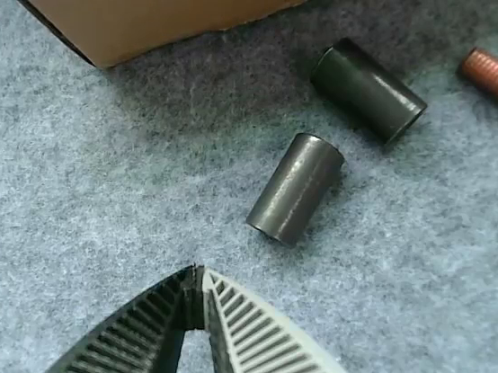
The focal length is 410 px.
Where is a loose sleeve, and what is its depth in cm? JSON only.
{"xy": [297, 187], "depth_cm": 12.2}
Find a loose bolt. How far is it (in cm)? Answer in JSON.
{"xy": [484, 69], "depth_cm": 12.1}
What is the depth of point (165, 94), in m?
0.14
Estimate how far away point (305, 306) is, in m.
0.13
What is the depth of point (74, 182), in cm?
14.5
